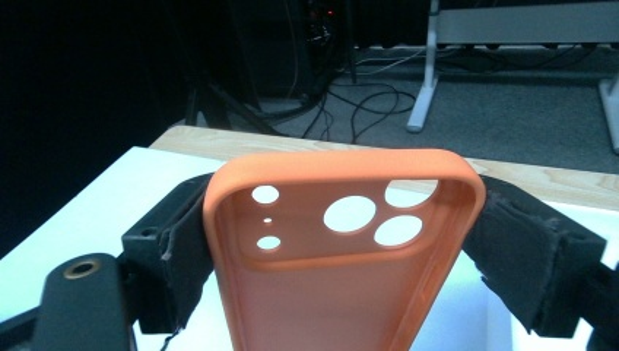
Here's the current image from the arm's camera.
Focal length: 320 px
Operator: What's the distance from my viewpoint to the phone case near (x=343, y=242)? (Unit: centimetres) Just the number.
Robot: 9.1
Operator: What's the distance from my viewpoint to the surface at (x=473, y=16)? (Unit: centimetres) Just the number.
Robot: 135.9
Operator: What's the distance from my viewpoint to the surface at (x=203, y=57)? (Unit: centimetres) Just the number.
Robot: 144.5
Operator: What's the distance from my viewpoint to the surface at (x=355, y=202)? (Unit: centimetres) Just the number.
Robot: 38.4
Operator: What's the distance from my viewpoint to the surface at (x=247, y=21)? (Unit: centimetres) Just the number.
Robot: 145.9
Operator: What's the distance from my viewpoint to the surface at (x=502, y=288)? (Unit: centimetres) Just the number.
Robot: 7.9
